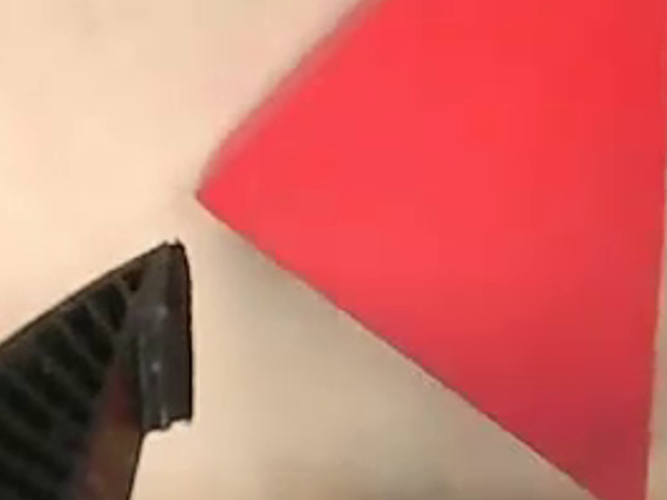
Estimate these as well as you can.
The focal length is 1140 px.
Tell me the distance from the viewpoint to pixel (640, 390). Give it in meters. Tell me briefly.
I'd estimate 0.157 m.
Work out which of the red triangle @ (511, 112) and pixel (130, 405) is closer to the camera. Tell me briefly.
Looks like pixel (130, 405).
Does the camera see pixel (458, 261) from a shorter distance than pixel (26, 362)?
no
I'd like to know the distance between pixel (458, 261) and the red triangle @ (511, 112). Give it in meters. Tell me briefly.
Around 0.021 m, point to point.
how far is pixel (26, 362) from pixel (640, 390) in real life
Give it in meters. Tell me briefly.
Straight line: 0.085 m.
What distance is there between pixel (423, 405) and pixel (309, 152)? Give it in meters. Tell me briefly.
Best guess: 0.050 m.
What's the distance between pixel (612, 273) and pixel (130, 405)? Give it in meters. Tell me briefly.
Approximately 0.065 m.
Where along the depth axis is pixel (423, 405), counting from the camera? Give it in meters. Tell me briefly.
Depth: 0.168 m.
